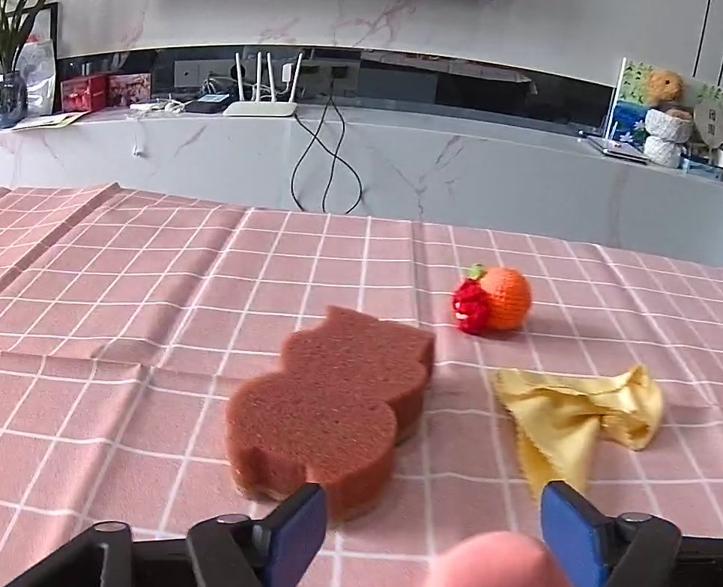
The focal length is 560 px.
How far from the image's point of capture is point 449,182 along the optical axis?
4.876 feet

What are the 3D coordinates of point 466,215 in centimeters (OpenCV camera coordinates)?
(28.7, -22.1, 152.7)

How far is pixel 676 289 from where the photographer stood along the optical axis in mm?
457

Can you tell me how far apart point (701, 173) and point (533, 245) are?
1.31 m

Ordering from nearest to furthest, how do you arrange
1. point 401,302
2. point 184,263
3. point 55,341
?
1. point 55,341
2. point 401,302
3. point 184,263

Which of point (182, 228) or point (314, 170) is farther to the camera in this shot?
point (314, 170)

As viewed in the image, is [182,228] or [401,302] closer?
[401,302]

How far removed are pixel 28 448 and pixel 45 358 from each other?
0.08 m

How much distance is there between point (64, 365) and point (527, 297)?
29.8 cm

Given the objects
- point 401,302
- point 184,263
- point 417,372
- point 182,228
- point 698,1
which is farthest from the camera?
point 698,1

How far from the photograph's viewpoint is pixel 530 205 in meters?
1.49

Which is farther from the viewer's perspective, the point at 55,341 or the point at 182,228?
the point at 182,228

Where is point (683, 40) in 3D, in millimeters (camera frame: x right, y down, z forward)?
(976, -841, 1426)

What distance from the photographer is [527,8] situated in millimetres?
1467

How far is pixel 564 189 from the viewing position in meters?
1.46

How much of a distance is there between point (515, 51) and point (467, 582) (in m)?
1.66

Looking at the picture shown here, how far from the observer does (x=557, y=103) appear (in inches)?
62.76

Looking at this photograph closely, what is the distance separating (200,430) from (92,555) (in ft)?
0.65

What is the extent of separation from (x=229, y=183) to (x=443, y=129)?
60.7cm

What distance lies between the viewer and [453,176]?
1477 mm

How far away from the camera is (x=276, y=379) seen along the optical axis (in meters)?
0.26

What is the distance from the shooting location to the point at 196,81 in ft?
5.42

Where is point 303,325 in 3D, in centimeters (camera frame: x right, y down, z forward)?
(-3.8, 2.0, 36.3)
